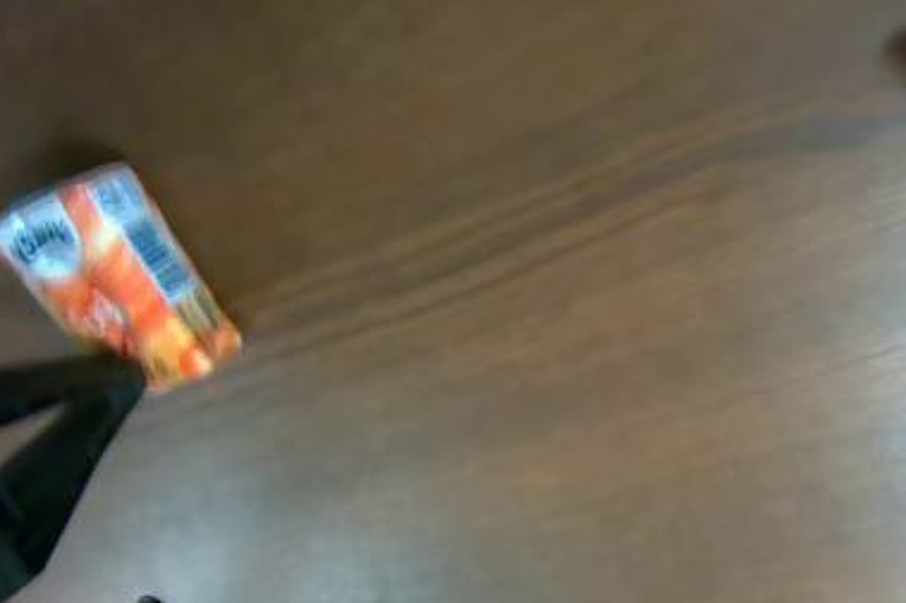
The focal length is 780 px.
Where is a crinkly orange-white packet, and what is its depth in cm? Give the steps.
Pixel: (92, 250)
Edges: (50, 189), (175, 382)
Size in pixels = √((175 - 50)² + (382 - 189)²) = 230 px
Physical size ≈ 7.5 cm
Distance from the camera = focal length × physical size / size in pixels = 780 × 7.5 / 230 = 25.4 cm
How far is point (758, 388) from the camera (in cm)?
27.9
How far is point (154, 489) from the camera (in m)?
0.340
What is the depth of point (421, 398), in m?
0.300
